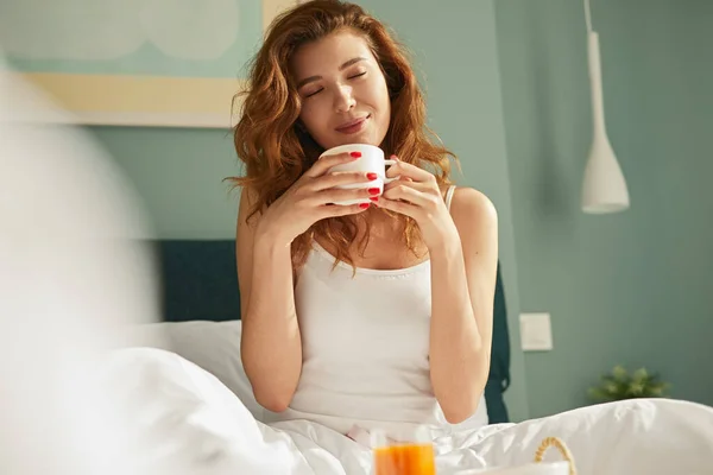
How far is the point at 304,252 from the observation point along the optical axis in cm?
156

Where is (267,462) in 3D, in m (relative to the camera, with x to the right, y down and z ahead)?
(-0.10, 0.25, 0.90)

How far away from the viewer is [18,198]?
180 cm

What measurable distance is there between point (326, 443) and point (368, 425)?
0.49 ft

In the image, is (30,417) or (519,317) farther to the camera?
(519,317)

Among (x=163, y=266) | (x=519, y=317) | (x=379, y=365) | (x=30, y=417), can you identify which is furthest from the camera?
(x=519, y=317)

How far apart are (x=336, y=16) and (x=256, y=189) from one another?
1.25 ft

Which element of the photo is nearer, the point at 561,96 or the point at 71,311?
the point at 71,311

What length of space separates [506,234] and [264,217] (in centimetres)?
107

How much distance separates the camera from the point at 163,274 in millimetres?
2041

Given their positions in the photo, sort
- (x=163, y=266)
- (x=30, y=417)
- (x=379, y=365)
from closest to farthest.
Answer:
(x=30, y=417)
(x=379, y=365)
(x=163, y=266)

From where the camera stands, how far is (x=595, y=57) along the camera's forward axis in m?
2.55

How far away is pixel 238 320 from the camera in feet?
6.71

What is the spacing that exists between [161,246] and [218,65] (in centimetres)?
51

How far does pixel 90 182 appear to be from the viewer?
6.88 ft

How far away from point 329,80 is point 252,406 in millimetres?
717

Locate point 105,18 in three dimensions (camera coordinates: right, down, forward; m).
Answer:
(-0.66, -0.58, 2.13)

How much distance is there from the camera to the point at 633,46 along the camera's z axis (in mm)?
2750

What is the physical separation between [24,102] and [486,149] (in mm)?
1262

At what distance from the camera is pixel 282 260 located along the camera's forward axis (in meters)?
1.43

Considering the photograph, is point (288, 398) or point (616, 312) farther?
point (616, 312)

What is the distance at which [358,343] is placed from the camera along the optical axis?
146 centimetres

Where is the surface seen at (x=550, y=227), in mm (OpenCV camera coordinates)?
(636, -33, 2639)
